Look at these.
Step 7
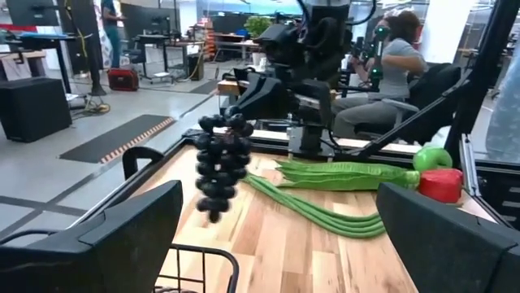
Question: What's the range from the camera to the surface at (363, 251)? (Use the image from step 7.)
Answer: 42 cm

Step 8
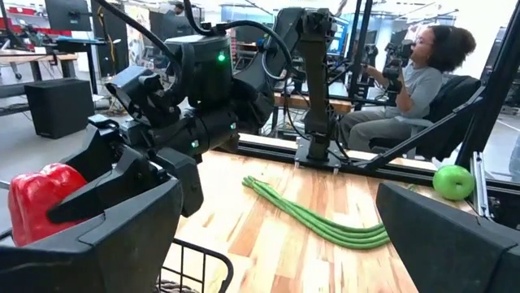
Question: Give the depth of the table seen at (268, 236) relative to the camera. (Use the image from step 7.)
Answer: 44 cm

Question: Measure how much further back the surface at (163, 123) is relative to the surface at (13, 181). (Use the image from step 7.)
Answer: 130 cm

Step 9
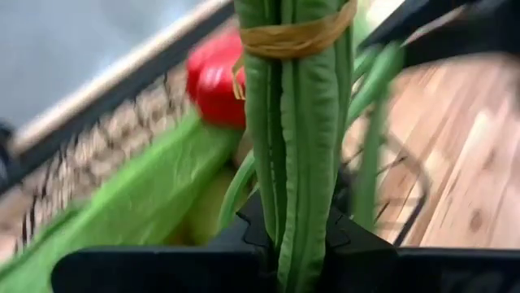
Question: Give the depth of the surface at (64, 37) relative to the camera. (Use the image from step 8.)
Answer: 342 cm

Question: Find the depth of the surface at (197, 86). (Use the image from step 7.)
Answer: 522 cm

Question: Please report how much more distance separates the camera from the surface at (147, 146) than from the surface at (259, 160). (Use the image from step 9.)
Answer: 24 cm

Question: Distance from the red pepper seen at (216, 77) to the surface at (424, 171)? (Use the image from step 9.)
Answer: 35 cm

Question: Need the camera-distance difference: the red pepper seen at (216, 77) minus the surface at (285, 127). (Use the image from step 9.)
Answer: 15 cm

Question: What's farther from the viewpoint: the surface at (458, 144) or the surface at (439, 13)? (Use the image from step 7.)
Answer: the surface at (439, 13)

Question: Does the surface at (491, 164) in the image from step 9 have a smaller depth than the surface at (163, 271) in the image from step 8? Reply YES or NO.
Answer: NO

